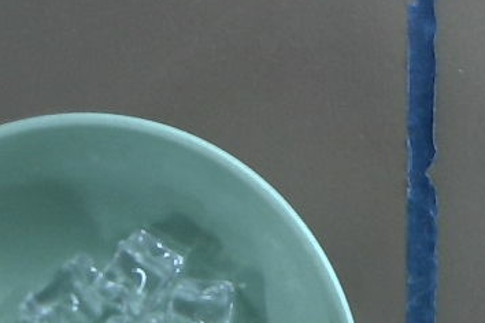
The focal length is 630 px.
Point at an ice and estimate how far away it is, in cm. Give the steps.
Position in the image: (143, 270)
Edges: (121, 309), (159, 240)
Size in the image = √((159 − 121)² + (309 − 240)²) = 79 px
Real size ≈ 2.4 cm
Distance = focal length × real size ÷ size in the image = 630 × 2.4 ÷ 79 = 19.1 cm
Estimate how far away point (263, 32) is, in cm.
21.4
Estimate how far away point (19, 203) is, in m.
0.188
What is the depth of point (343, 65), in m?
0.212
